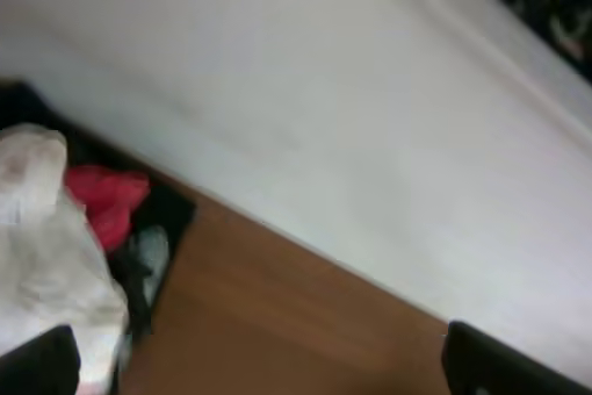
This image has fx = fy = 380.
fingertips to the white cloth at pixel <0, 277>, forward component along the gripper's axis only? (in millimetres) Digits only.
154
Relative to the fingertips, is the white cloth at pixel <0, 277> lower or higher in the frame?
higher
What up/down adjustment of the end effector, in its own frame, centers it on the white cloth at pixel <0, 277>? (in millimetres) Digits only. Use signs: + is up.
-93
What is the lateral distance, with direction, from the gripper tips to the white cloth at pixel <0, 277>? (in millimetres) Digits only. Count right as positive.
-194
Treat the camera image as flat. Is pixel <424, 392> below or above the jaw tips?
below
